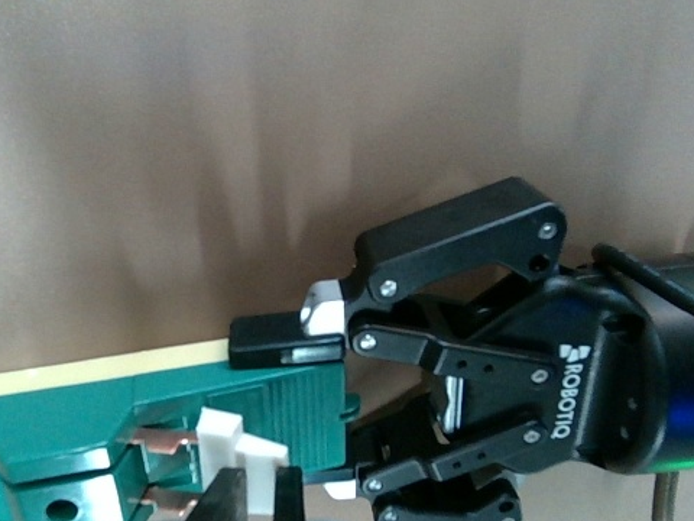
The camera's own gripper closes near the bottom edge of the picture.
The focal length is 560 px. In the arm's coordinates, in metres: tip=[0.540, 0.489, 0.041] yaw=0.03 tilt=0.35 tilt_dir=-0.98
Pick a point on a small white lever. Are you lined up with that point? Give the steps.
Small white lever: at (239, 443)
Spot straight below the gripper: (252, 505)
Error right in the picture ≈ -0.003 m
Error up in the picture ≈ 0.022 m
Picture right, in the arm's axes = (cos(yaw), sin(yaw)) = (cos(0.03), sin(0.03)) = (1.000, 0.030)
Picture up, in the arm's axes = (-sin(yaw), cos(yaw)) = (-0.030, 1.000)
Move = error right × picture right + error up × picture up = -0.003 × (1.000, 0.030) + 0.022 × (-0.030, 1.000) = (-0.004, 0.022) m
New position = tip + move = (0.540, 0.489) + (-0.004, 0.022) = (0.536, 0.511) m
Length of the move = √((-0.004)² + 0.022²) = 0.022 m
Lined up (within 0.02 m)? 0.022 ≥ 0.02, so no
